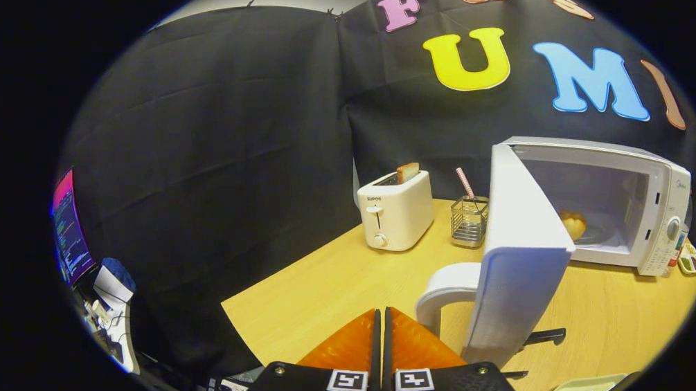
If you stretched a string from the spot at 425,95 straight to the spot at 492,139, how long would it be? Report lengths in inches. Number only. 11.9
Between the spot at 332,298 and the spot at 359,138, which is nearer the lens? spot at 332,298
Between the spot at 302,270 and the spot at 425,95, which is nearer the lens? spot at 302,270
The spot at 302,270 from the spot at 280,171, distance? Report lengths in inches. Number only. 17.9
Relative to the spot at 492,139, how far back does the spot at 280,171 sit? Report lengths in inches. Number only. 8.2
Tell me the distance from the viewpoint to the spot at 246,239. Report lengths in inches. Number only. 28.9
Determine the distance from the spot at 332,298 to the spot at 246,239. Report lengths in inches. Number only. 19.3
